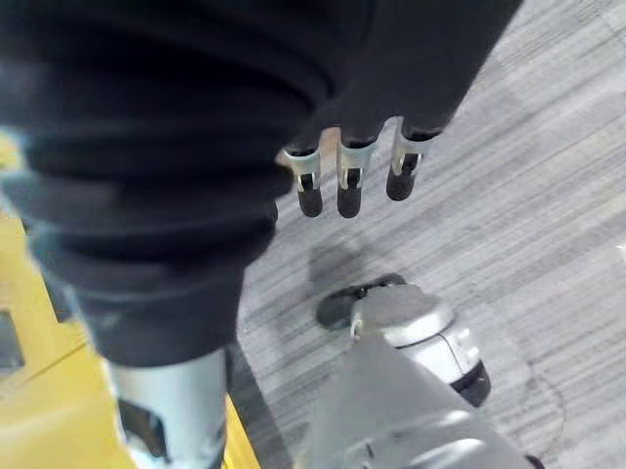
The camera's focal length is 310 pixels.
**Question:** Estimate depth: pixel <460, 100>. Answer in millimetres. Digits only.
**Answer:** 103

**Question:** I'd like to know which is nearer the camera: pixel <333, 51> or pixel <561, 237>.
**Answer:** pixel <333, 51>

**Question:** Depth reading at pixel <373, 17>? Answer in millimetres. Digits only.
**Answer:** 60

**Question:** Say the depth of pixel <608, 123>. Answer in millimetres. Digits only.
**Answer:** 512

**Question:** Now determine: pixel <464, 31> or pixel <456, 223>, which is farther from the camera?
**Answer:** pixel <456, 223>

**Question:** Q: distance between pixel <333, 51> and pixel <464, 31>? Answer in millimetres. Digits only.
**Answer:** 31

